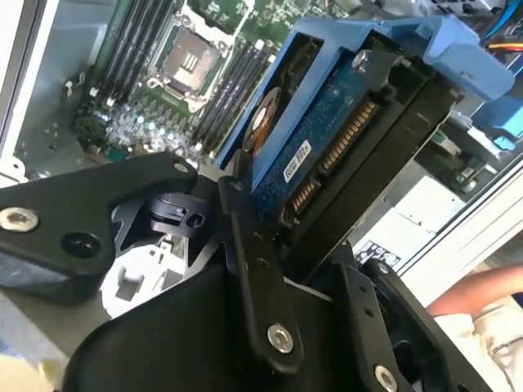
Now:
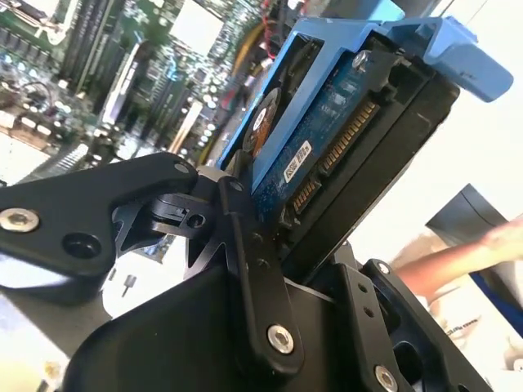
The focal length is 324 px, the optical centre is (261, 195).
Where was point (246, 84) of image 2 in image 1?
hidden
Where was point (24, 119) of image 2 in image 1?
hidden
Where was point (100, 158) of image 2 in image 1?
hidden
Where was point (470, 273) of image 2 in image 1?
[513, 294]
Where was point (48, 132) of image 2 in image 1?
hidden
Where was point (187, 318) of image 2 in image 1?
on the gripper
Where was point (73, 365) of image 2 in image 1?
on the gripper
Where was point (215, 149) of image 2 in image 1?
hidden
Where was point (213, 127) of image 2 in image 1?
hidden
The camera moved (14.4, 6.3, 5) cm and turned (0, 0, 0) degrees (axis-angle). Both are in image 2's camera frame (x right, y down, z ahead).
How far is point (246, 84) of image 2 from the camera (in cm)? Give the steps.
In image 1: hidden, so can't triangulate
Estimated depth ≈ 38.3 cm
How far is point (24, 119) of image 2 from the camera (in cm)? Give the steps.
In image 1: hidden, so can't triangulate
Estimated depth ≈ 38.3 cm
